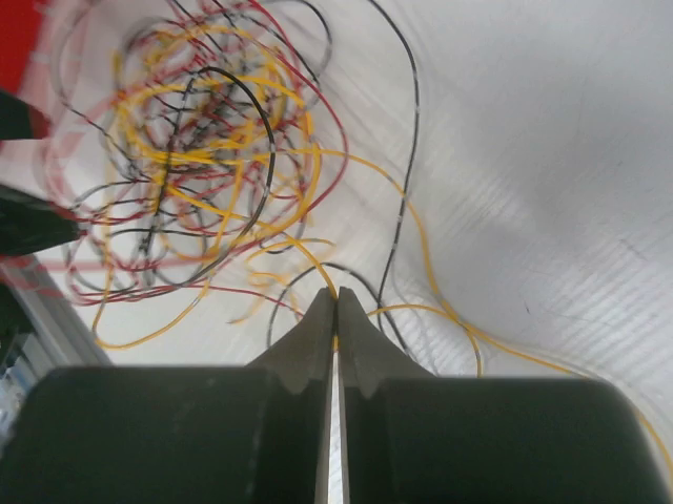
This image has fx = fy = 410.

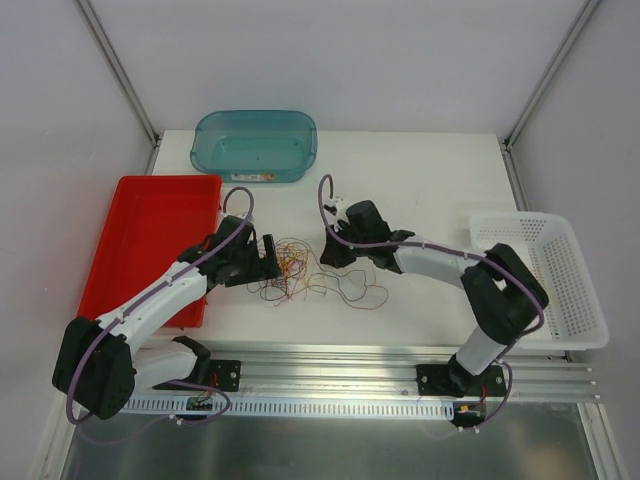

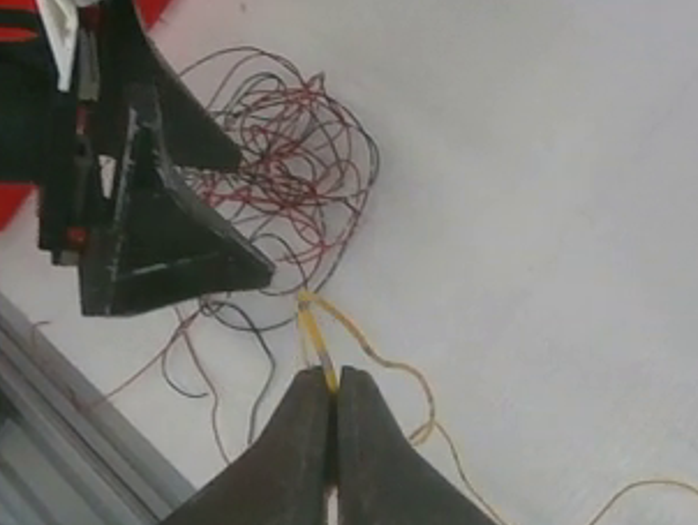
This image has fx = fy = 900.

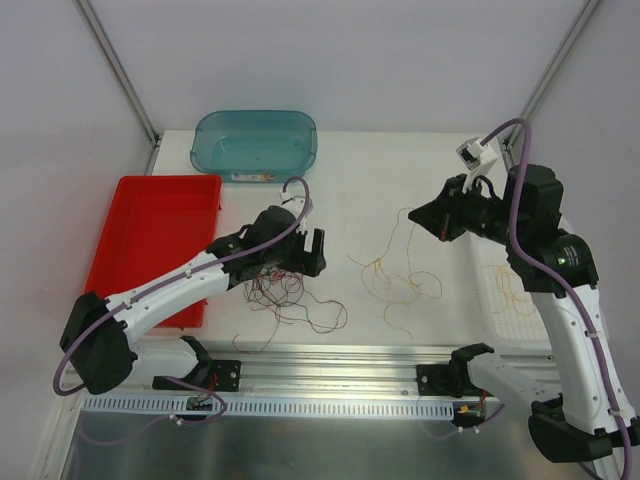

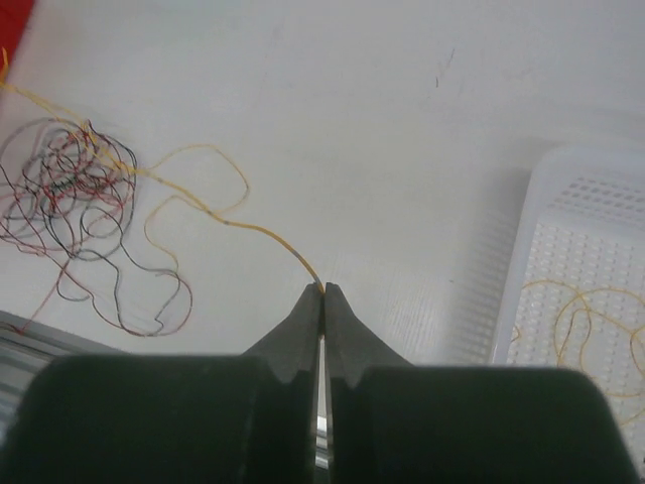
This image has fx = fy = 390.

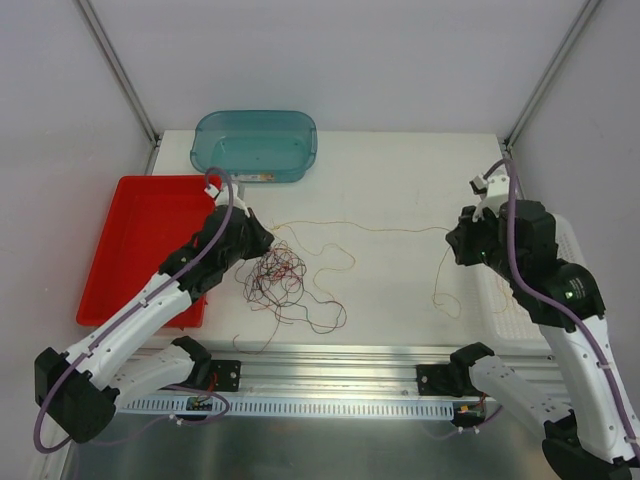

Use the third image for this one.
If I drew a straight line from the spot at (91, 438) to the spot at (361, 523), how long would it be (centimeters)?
about 54.1 cm

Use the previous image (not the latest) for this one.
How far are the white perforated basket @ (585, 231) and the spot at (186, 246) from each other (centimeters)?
about 45.5 cm

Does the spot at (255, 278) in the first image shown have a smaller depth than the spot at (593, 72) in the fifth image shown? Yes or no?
yes

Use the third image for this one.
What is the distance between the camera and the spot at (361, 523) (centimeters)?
about 8.5 cm

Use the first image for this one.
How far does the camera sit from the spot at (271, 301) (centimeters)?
about 22.5 cm

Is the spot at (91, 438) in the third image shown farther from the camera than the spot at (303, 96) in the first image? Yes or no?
yes

